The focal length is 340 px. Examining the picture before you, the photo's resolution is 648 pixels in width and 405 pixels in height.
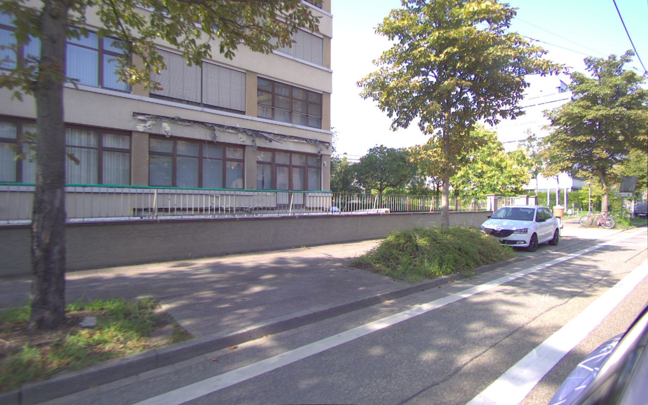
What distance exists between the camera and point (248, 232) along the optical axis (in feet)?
30.8

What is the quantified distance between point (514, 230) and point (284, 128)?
14.2 metres

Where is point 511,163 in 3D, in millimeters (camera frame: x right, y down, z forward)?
(15155, -2681, 26462)

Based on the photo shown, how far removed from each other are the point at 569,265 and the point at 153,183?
1685cm

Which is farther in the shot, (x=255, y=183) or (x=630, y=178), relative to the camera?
(x=630, y=178)

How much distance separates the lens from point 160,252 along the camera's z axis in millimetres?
7938

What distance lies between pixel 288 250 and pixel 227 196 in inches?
394

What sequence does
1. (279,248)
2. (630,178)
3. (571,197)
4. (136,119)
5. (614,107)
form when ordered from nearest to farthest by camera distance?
(279,248) < (136,119) < (614,107) < (630,178) < (571,197)

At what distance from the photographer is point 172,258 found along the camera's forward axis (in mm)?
8095

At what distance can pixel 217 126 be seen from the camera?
18124 mm

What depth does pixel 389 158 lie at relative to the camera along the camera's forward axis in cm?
3669

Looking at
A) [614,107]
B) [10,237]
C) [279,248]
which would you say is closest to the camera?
[10,237]

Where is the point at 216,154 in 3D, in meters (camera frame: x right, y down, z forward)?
(-5.81, -2.38, 18.79)

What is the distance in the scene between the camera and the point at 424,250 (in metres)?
7.47

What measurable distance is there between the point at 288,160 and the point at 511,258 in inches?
598

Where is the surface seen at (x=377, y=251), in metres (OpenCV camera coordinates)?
(1.38, 1.21, 8.02)

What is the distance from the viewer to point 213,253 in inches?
345

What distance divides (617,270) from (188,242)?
388 inches

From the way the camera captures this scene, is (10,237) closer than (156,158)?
Yes

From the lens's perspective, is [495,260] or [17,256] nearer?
[17,256]

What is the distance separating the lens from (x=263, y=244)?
9717 mm

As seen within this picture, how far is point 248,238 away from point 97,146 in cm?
1013

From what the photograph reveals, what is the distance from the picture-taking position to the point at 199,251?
8.54 meters
